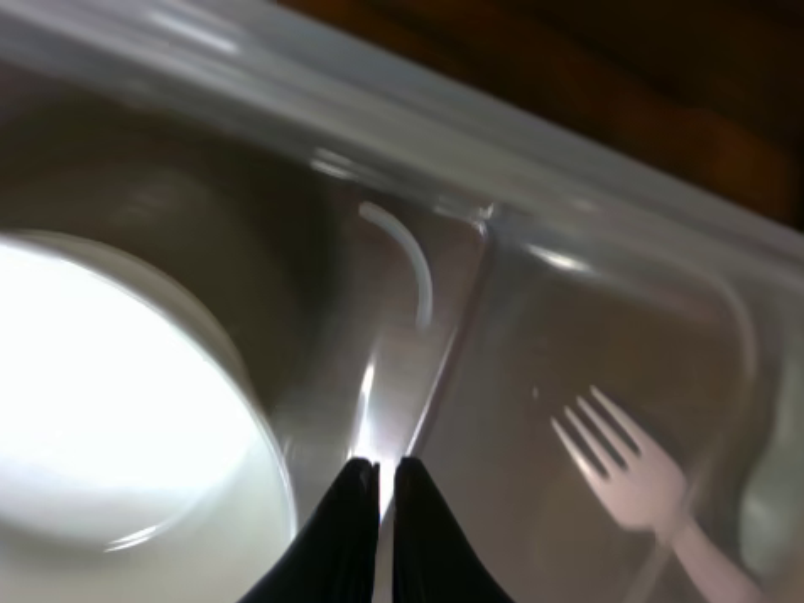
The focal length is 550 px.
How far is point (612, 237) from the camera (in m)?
0.155
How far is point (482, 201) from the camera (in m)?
0.147
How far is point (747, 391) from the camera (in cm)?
17.7
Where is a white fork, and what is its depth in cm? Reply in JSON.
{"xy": [639, 488], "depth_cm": 18.4}
